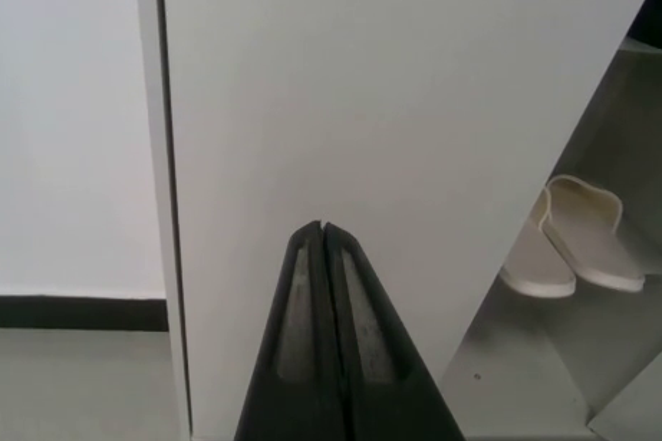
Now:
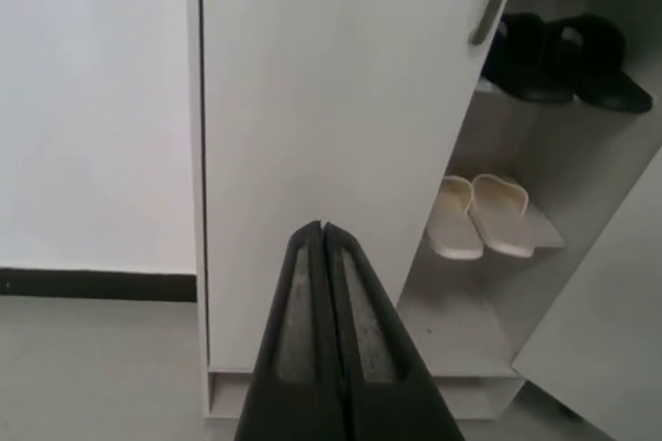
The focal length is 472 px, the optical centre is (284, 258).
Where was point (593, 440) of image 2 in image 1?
out of view
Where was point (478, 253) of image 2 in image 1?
[570, 288]
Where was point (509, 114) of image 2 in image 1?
hidden
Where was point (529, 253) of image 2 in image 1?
[638, 286]
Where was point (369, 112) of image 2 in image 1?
[440, 69]
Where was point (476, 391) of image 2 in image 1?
out of view
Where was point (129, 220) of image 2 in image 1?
[91, 234]
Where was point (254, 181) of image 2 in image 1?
[243, 187]
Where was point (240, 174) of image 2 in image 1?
[219, 175]
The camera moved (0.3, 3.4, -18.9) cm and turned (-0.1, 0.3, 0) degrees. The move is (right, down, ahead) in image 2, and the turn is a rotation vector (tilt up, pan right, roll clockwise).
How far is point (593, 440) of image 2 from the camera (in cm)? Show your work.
In image 1: out of view, so can't triangulate
Estimated depth ~ 87.6 cm
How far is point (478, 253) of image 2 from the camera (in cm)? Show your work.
In image 1: (570, 288)
Lens distortion: small
With the camera's turn undone = (570, 288) rotated by (0.1, -0.3, 0) degrees = (567, 287)
Parallax in x = 567 - 478 = 89 px
Pixels from centre = 567 - 284 = 283 px
Depth = (focal length * move right - pixels from centre * move ahead) / parallax = (472 * 0.3 - 283 * (-18.9)) / 89 = (141.6 - (-5348.7)) / 89 = 5490.3 / 89 = 61.7 cm
